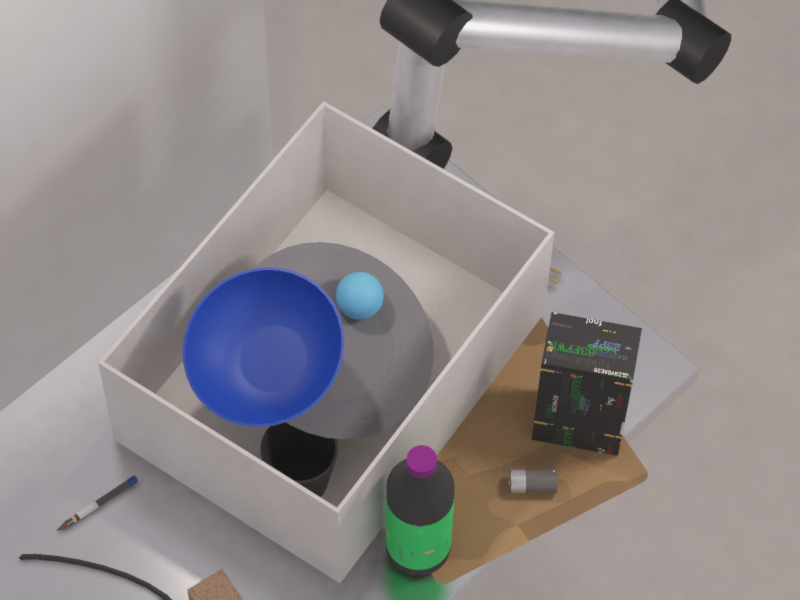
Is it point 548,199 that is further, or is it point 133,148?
point 548,199

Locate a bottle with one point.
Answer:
(419, 512)

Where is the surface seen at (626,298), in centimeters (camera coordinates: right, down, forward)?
(34.4, -0.2, 352.7)

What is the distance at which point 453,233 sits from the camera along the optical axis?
2.589m

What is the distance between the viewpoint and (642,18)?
8.284 ft

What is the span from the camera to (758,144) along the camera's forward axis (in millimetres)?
3676

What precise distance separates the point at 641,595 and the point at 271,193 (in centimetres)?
102.6

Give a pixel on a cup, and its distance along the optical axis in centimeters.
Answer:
(300, 456), 250.5 centimeters

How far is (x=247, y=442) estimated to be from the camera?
8.268ft

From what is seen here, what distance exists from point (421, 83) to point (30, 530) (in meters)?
0.632

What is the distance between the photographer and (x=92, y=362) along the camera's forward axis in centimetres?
257.3

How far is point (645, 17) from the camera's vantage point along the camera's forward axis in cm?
252.9

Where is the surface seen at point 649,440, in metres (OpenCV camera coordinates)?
(0.366, 0.206, 3.402)

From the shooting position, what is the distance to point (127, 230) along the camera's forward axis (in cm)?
297.1

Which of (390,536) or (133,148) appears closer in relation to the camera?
(390,536)

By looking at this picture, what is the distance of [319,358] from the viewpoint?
7.913 feet

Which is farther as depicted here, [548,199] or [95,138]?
[548,199]

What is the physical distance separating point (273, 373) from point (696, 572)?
1080 millimetres

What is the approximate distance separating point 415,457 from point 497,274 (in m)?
0.373
